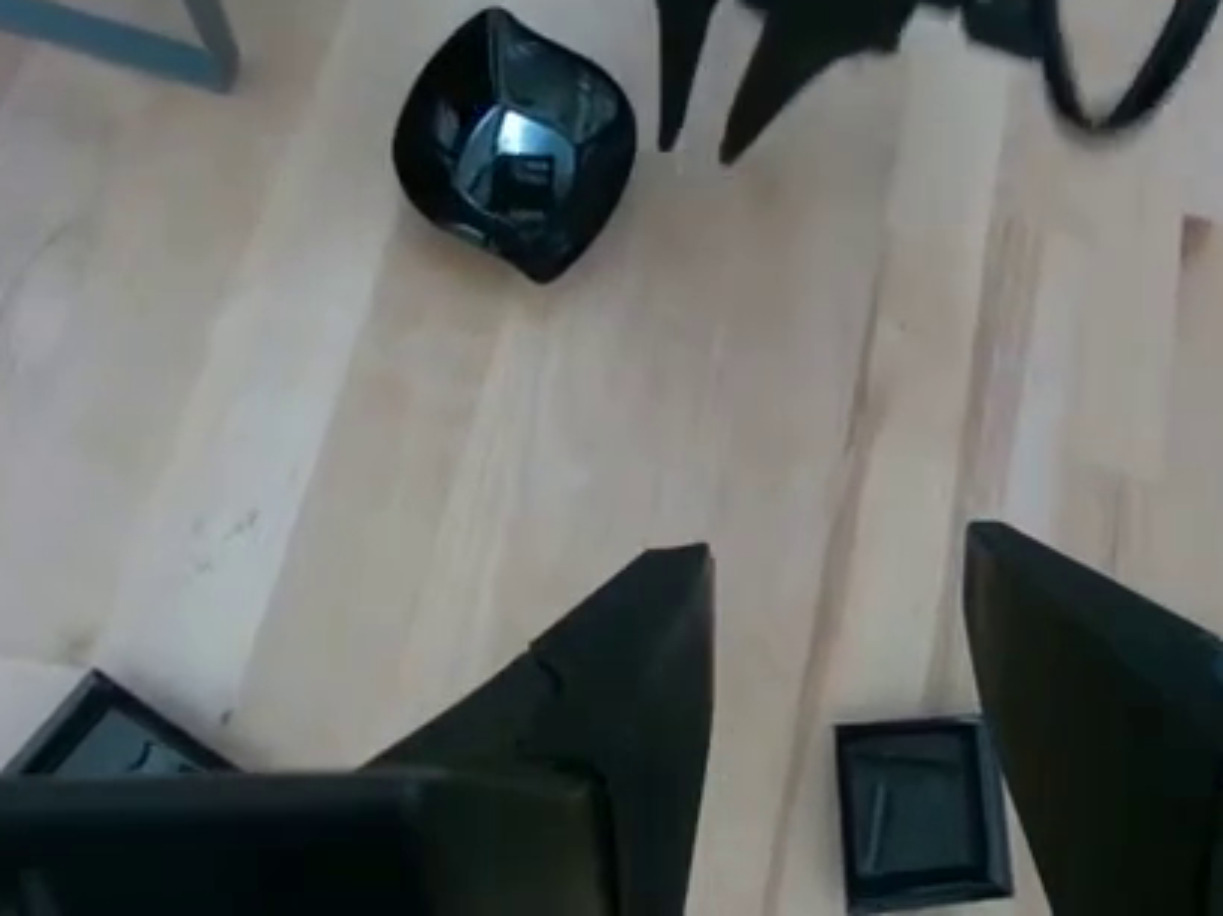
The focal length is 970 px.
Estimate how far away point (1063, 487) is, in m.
0.393
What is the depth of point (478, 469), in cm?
34.4
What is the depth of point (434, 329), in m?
0.353
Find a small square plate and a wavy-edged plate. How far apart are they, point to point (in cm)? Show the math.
Small square plate: at (914, 813), depth: about 34.1 cm
Wavy-edged plate: at (514, 132), depth: about 34.3 cm
Gap in the image plane: about 28.0 cm
Depth gap = 34.3 - 34.1 = 0.2 cm
Total distance = sqrt(gap in the image plane^2 + depth gap^2) = sqrt(28.0^2 + 0.2^2) = 28.0 cm
